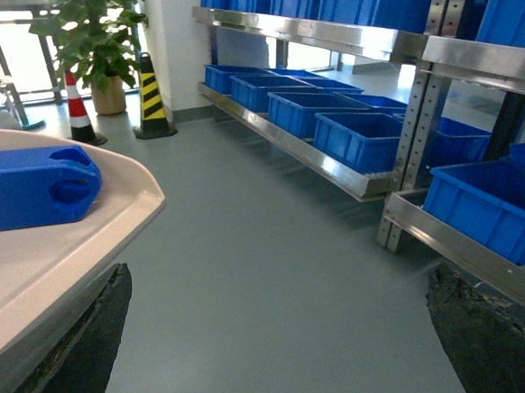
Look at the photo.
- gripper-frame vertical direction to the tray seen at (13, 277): down
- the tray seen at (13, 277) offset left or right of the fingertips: 15cm left
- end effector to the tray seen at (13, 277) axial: 9cm
